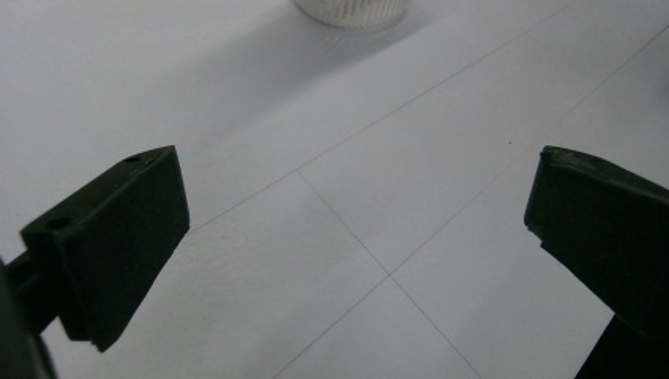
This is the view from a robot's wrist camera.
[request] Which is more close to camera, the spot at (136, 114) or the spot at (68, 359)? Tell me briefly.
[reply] The nearer one is the spot at (68, 359).
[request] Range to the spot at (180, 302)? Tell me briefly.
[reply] It's 7.2 inches away.
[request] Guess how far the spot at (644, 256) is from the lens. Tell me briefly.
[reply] Around 2.5 inches.
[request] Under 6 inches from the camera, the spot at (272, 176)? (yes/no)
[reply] no
